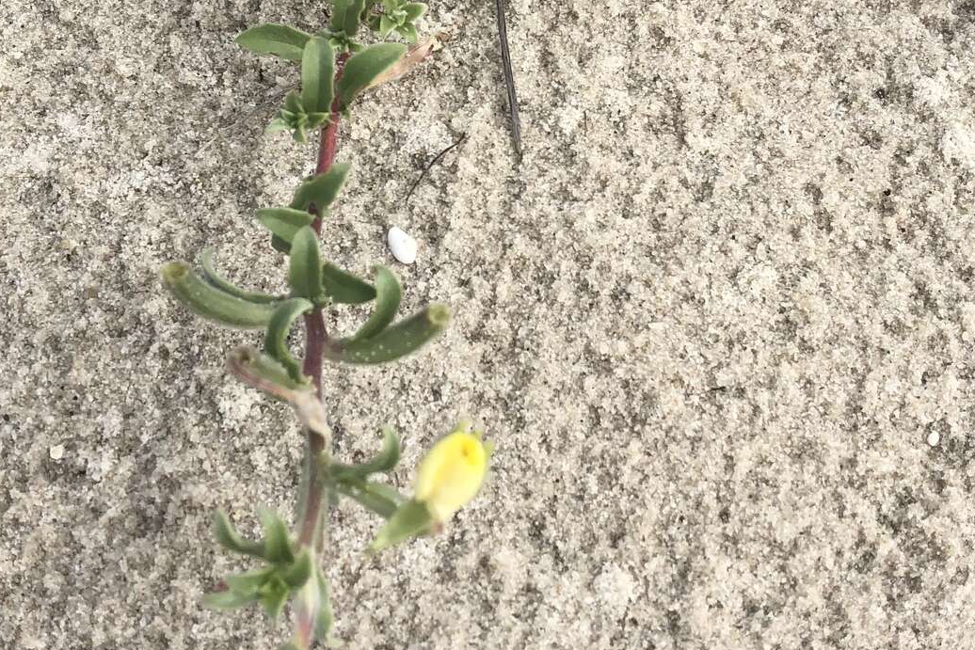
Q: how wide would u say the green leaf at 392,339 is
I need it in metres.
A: 0.005
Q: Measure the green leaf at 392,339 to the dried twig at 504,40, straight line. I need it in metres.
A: 0.084
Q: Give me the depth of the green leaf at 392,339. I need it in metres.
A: 0.275
